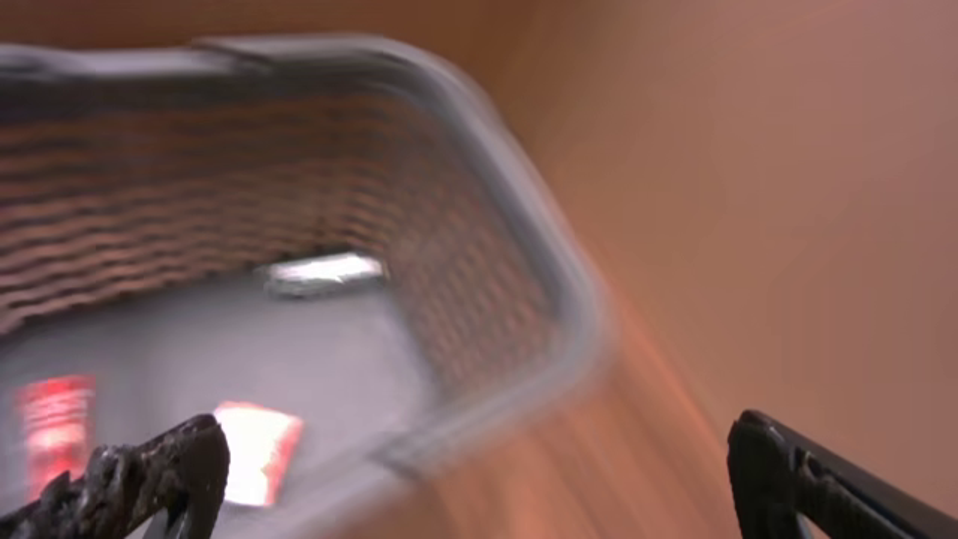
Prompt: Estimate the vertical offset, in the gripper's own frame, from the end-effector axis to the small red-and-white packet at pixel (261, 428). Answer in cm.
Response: 24.1 cm down

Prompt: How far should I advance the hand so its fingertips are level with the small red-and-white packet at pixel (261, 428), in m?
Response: 0.250 m

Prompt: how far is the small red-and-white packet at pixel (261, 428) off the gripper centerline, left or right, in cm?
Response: 19.3 cm to the left

